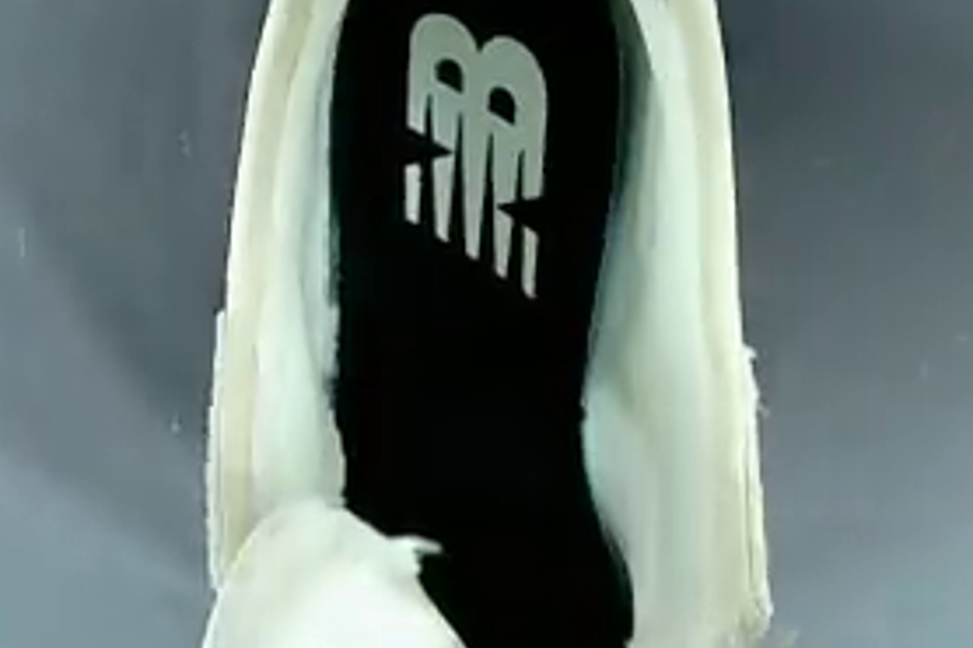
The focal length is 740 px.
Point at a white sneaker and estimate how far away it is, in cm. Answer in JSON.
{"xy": [484, 422], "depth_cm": 16.5}
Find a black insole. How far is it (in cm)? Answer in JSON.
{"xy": [474, 71], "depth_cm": 13.6}
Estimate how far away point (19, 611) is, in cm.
22.6
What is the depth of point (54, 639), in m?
0.231
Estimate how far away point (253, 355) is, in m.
0.106
